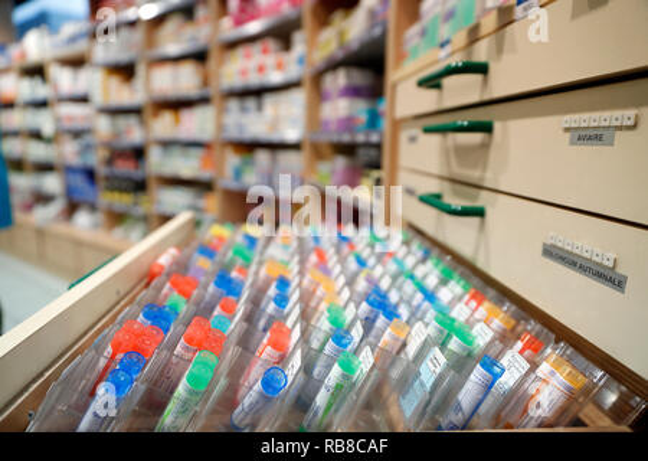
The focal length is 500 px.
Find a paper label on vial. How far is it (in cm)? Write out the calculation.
Pixel: (468, 399)
Edges: (448, 430), (486, 370)
Size in pixels = √((486 - 448)² + (430 - 370)²) = 71 px
Real size ≈ 4.5 cm
Depth = focal length × real size / size in pixels = 500 × 4.5 / 71 = 31.7 cm
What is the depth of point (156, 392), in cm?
33.2
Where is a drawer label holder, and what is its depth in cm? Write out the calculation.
Pixel: (586, 267)
Edges: (543, 248), (625, 284)
Size in pixels = √((625 - 543)² + (284 - 248)²) = 90 px
Real size ≈ 5.9 cm
Depth = focal length × real size / size in pixels = 500 × 5.9 / 90 = 32.8 cm
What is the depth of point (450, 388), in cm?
33.1
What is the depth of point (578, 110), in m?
0.34
